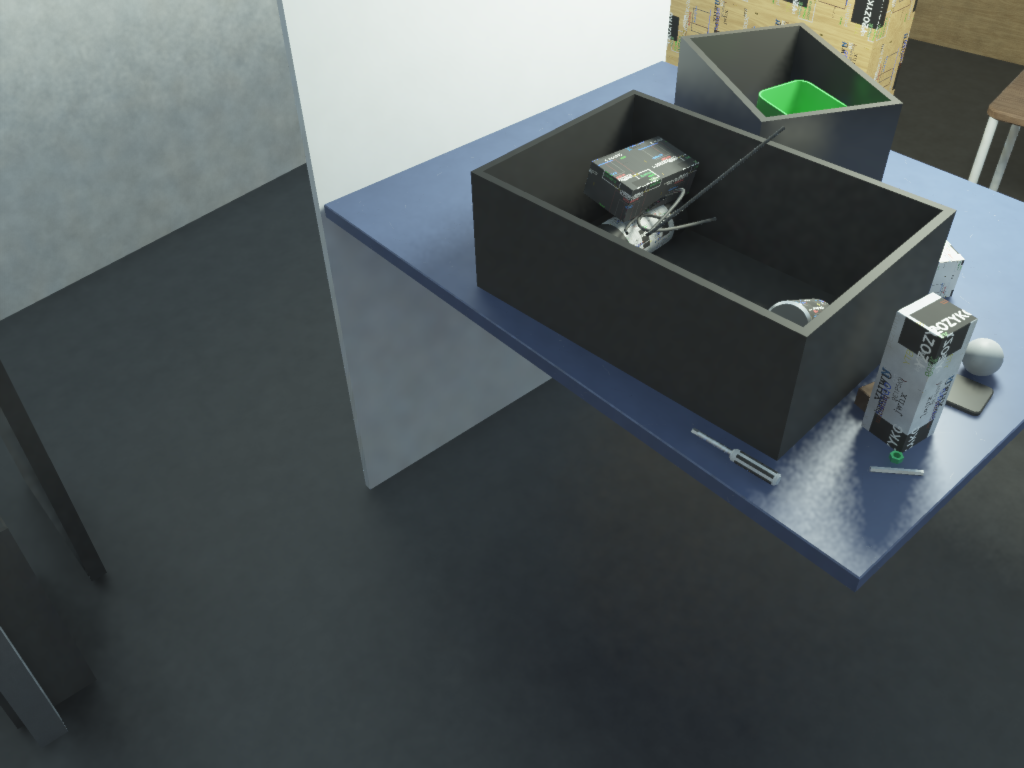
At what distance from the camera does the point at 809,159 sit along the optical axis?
58.32 inches

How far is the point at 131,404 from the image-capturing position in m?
2.629

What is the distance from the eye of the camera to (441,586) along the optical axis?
2.149 m

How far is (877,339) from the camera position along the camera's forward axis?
1378 mm

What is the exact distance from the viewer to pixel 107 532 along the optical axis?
2.288 meters

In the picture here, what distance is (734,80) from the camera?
1.932 m

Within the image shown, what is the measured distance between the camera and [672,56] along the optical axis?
3.217 metres

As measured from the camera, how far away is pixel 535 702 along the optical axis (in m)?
1.929

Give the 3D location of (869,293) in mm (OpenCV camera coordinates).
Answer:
(474, -120, 1252)

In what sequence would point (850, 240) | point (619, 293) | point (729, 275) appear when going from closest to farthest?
point (619, 293) < point (850, 240) < point (729, 275)

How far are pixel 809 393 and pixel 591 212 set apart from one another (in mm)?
634

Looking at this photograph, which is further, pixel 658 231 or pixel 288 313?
pixel 288 313

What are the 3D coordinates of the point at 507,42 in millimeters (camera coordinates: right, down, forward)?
(-9, -703, 1943)

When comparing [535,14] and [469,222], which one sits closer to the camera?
[469,222]

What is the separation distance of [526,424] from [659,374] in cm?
116.7

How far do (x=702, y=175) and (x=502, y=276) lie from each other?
40.8 centimetres

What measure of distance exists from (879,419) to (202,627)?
4.925 ft
